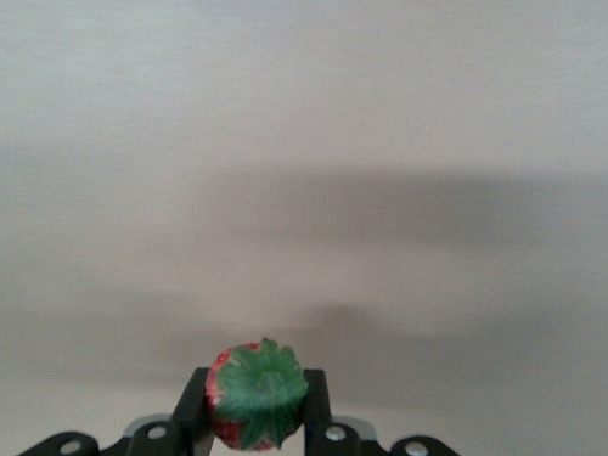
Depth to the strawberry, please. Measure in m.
Approx. 0.132 m

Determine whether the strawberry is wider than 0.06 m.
Nope

